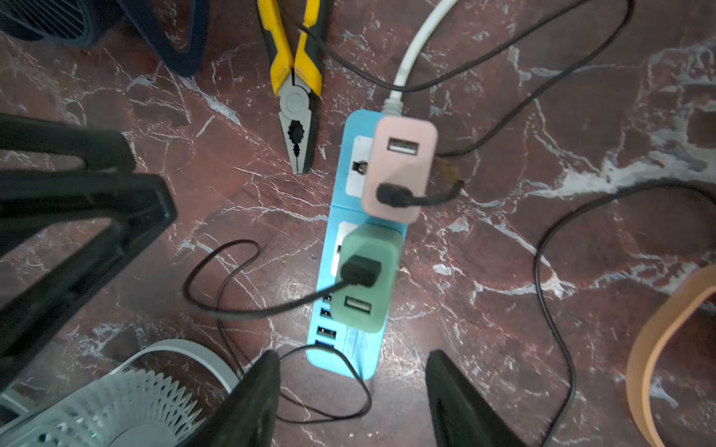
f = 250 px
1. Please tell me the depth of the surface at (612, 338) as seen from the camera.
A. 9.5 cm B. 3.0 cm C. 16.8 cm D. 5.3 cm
C. 16.8 cm
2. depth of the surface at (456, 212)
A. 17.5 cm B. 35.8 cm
A. 17.5 cm
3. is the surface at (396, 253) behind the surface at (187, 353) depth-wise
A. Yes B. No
B. No
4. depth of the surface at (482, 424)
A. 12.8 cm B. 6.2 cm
B. 6.2 cm
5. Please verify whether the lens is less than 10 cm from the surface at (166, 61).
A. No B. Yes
A. No
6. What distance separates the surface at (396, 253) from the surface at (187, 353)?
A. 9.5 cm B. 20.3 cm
B. 20.3 cm
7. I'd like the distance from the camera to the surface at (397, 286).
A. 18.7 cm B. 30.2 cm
A. 18.7 cm
